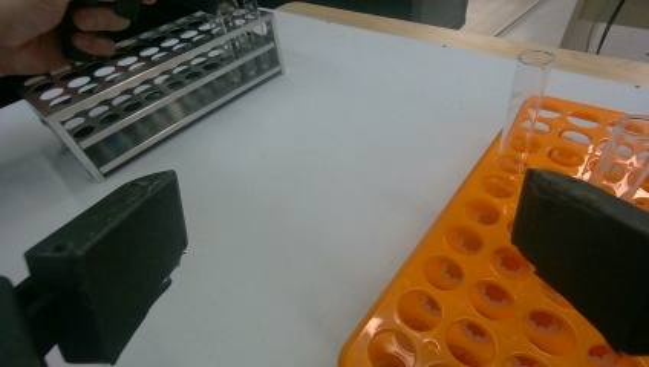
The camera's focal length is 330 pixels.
depth to the spot at pixel x=389, y=135:
31 cm
the spot at pixel x=48, y=303 z-depth:
5 cm
closer to camera (the spot at pixel x=580, y=25 vs the spot at pixel x=585, y=202):
the spot at pixel x=585, y=202
distance from the spot at pixel x=455, y=45 to the spot at pixel x=580, y=25:
117 cm
3D distance between the spot at pixel x=389, y=135 and the spot at pixel x=228, y=129:
16 cm
closest between the spot at pixel x=430, y=234 and the spot at pixel x=228, y=129:
the spot at pixel x=430, y=234
depth at the spot at pixel x=455, y=45:
47 cm
the spot at pixel x=585, y=202 to the spot at pixel x=48, y=303 straight line:
10 cm
